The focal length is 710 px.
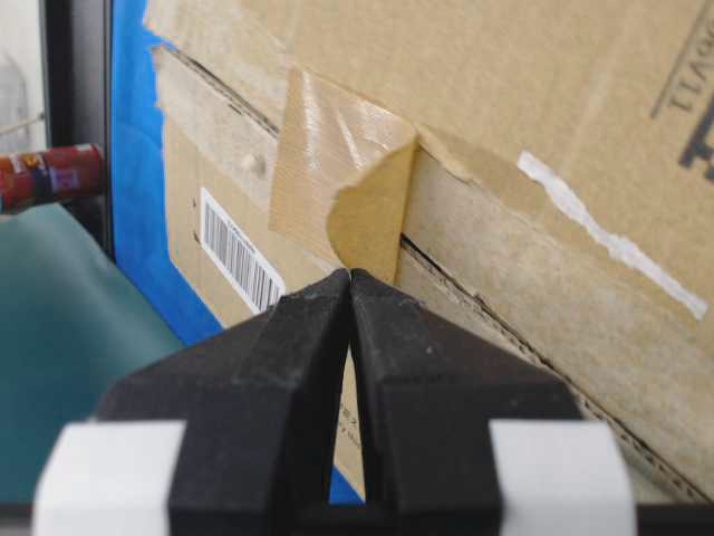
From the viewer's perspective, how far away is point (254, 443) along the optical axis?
63mm

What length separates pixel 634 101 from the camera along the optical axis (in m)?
0.094

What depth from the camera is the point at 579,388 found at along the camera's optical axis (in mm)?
111

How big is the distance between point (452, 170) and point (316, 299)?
3.4cm

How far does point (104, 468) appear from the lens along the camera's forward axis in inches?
2.40

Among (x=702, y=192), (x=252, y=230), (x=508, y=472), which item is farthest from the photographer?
(x=252, y=230)

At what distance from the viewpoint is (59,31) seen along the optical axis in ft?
1.895

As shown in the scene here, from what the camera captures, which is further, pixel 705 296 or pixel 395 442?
pixel 705 296

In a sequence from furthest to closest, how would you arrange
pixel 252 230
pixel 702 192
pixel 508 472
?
pixel 252 230 > pixel 702 192 > pixel 508 472

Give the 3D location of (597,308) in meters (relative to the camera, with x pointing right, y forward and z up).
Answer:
(0.037, 0.105, -0.007)

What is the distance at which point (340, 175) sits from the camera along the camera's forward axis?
0.147 m

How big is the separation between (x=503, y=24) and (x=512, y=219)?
30 millimetres

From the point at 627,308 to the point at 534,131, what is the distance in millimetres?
30

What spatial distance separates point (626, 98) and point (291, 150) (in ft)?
0.260

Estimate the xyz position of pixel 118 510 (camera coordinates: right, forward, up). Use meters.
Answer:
(-0.019, 0.058, -0.020)

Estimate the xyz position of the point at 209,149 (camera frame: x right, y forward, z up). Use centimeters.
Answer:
(-3.9, 20.5, 3.3)

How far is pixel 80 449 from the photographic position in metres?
0.063

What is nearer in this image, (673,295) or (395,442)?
(395,442)

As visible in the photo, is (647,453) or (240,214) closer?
(647,453)

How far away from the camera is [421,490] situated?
6.0 cm

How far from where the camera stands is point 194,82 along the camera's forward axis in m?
0.203

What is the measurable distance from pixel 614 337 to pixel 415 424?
0.163ft

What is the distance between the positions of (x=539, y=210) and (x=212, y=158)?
0.118 metres
